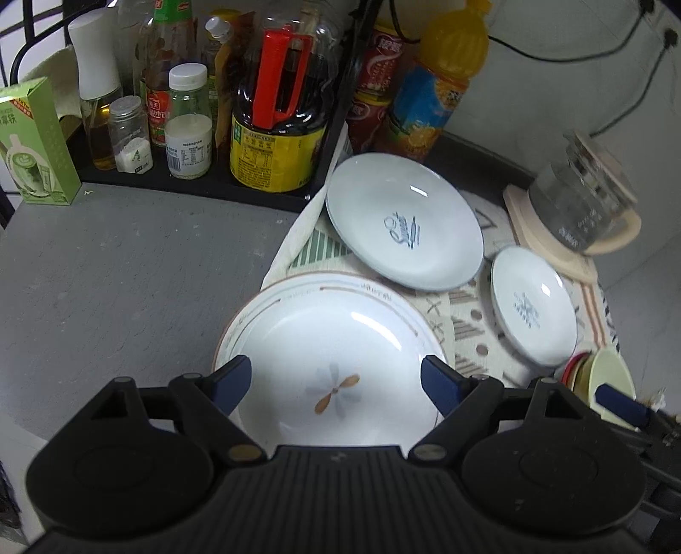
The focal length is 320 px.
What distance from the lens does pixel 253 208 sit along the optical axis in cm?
33.2

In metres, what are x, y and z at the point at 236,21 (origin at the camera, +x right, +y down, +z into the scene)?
(-0.092, -0.241, 0.206)

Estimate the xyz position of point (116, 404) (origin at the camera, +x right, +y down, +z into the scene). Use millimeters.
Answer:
(-67, 37, 74)

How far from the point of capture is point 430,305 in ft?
1.062

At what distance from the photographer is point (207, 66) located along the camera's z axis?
0.233 metres

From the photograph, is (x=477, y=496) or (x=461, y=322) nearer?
(x=477, y=496)

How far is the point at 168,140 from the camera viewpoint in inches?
10.69

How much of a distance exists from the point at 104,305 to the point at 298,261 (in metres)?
0.196

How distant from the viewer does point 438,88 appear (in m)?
0.305

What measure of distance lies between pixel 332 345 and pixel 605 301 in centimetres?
55.5

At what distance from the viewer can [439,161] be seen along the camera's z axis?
1.478ft

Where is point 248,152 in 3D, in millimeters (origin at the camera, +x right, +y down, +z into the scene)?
(-83, -124, 273)

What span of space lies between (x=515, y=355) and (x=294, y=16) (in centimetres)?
40.7

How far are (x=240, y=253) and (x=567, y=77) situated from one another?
540mm

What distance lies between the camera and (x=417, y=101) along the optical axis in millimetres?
330

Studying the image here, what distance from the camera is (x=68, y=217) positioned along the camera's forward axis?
26.0 centimetres

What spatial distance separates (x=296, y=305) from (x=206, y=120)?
215mm

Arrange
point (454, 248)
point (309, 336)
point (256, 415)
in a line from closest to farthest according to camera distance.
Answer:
point (256, 415) < point (309, 336) < point (454, 248)

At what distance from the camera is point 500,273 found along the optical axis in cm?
35.8

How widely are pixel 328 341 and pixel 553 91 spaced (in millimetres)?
503

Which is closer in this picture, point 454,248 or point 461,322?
point 461,322

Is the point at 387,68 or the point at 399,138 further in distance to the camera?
the point at 399,138

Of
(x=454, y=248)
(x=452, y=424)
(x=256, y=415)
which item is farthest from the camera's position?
(x=454, y=248)
